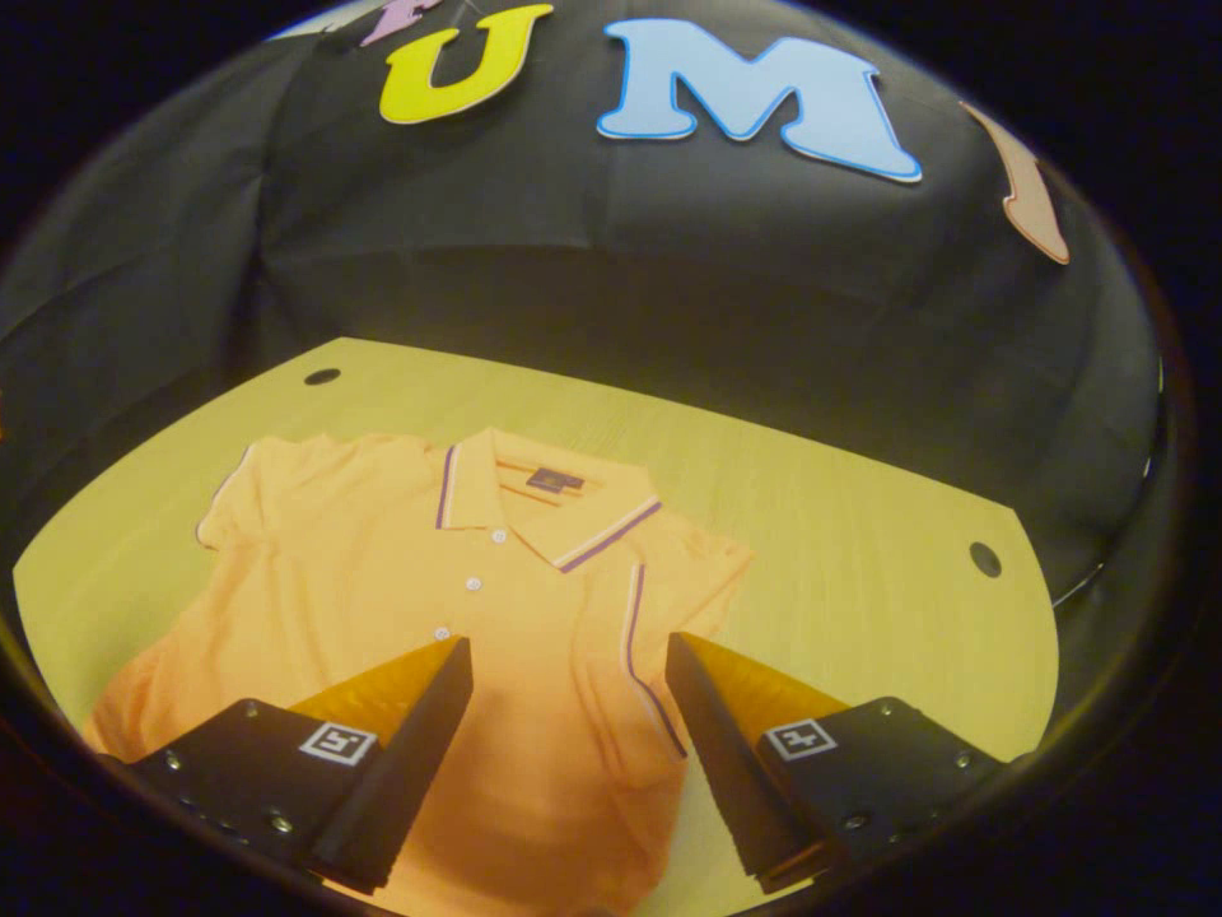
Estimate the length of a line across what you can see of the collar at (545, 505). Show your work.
Real size ≈ 14.6 cm
Edge pixels: (442, 478), (633, 528)
Apparent size = √((633 - 442)² + (528 - 478)²) = 197 px
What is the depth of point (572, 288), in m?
0.427
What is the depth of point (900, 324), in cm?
29.9
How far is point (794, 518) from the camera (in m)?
0.286
